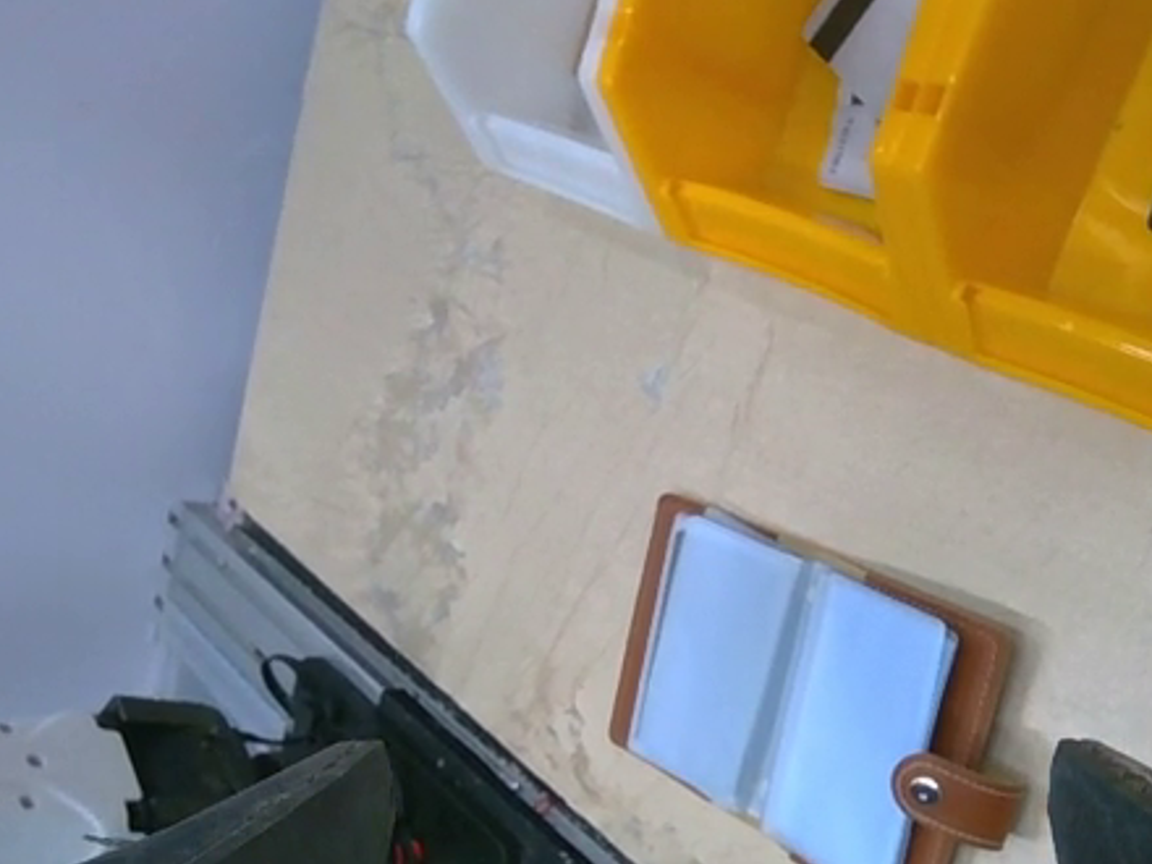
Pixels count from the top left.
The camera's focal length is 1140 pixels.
**The card holder — how wide is it in reality? (in centimeters)**
Around 9.9 cm, I'd say.

**How far from the camera would you say the card holder is? (in centimeters)**
Maybe 37.2 cm.

